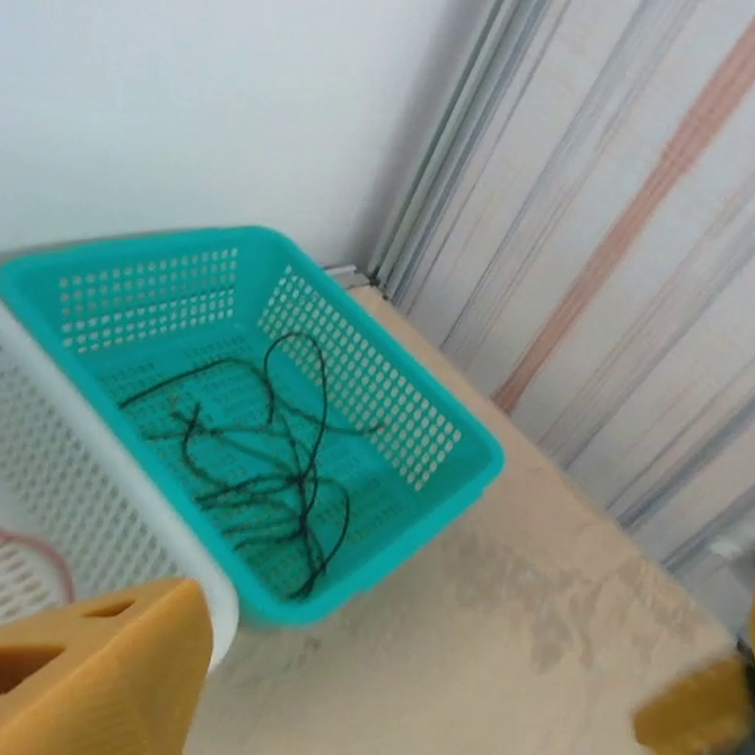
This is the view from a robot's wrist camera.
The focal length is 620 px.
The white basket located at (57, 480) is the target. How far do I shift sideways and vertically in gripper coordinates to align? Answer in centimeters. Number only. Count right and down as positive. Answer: (-27.3, 16.6)
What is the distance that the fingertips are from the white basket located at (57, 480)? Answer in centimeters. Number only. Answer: 41.0
